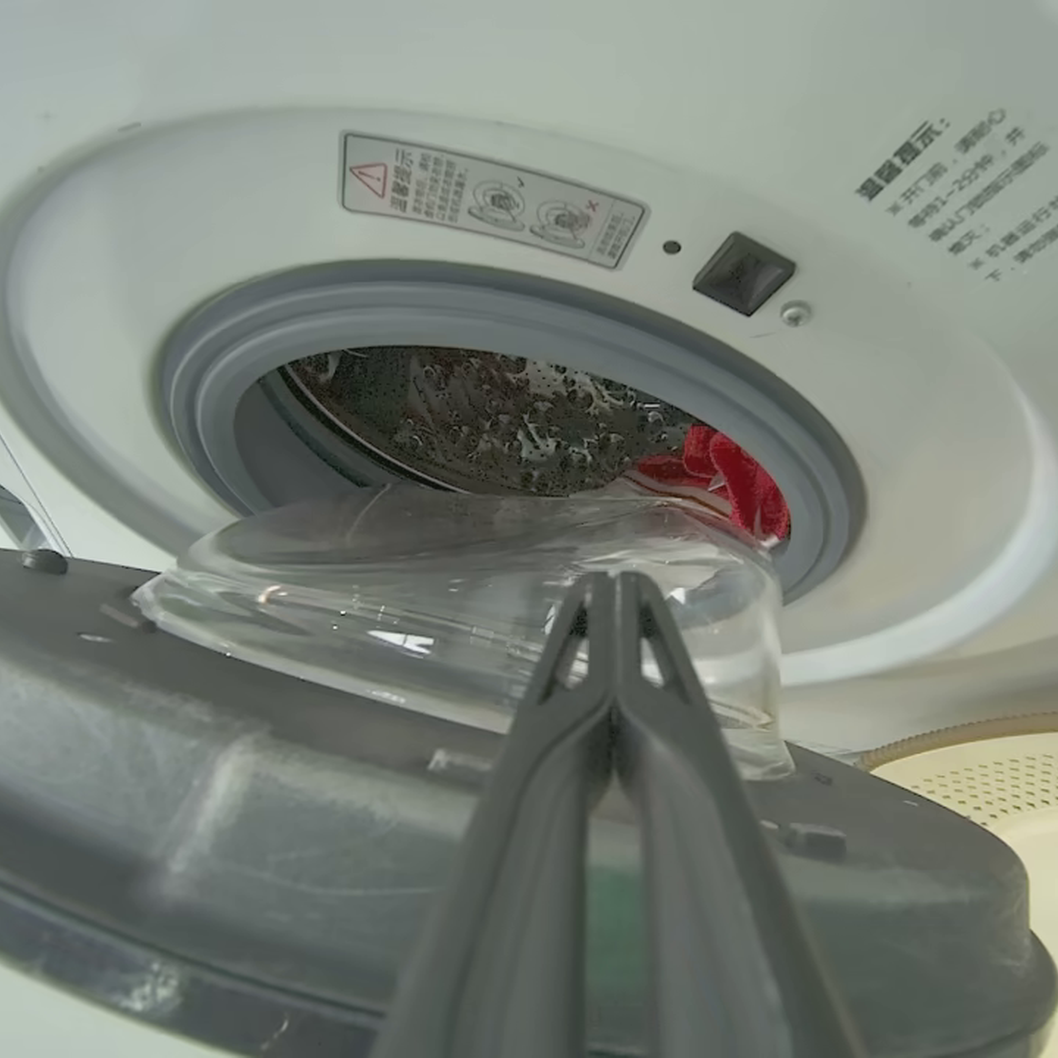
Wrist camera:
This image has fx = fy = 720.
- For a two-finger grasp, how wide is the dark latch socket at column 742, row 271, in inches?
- 0.8in.
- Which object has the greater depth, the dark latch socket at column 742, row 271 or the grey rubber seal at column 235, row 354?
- The grey rubber seal.
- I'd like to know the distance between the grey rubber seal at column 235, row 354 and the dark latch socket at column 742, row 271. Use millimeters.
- 184mm.
